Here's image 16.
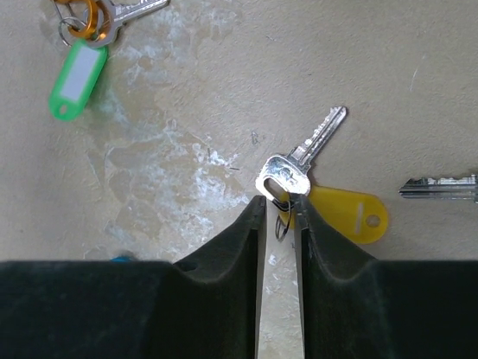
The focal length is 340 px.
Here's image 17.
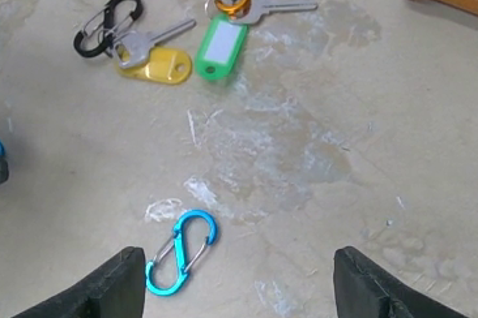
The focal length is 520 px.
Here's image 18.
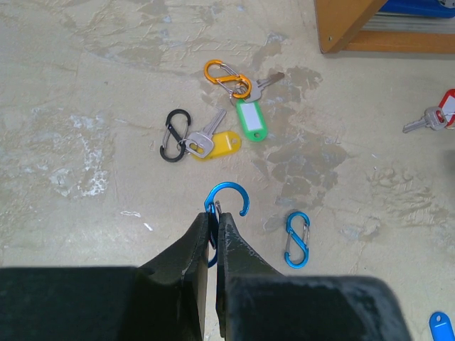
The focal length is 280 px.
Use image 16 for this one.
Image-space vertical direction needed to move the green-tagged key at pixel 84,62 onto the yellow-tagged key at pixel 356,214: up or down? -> down
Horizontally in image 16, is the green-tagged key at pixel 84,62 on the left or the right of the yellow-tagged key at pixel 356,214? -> left
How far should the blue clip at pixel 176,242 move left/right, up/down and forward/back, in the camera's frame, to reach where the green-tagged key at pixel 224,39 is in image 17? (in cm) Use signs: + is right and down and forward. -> 2.5, -11.7, 1.9
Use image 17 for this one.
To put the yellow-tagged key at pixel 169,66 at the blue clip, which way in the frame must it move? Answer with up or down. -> down
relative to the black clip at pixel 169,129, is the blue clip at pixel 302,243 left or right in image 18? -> right
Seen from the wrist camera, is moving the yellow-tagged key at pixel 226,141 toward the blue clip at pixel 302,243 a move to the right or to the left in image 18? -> right
